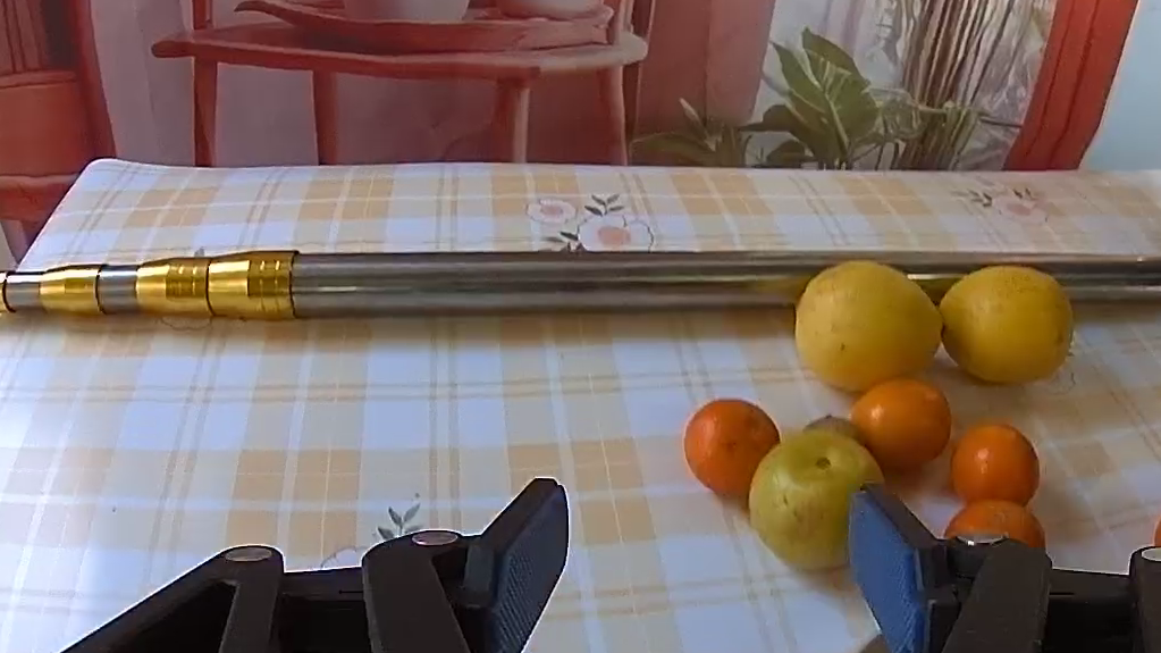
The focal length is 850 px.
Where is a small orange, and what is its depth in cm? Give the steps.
Location: (729, 440)
Edge pixels: (702, 483), (750, 403)
Size in the image = √((750 − 702)² + (483 − 403)²) = 93 px
Actual size ≈ 3.3 cm
Distance from the camera = focal length × actual size ÷ size in the image = 850 × 3.3 ÷ 93 = 30.2 cm
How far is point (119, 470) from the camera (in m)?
0.263
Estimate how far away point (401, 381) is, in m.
0.328
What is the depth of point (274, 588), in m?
0.081
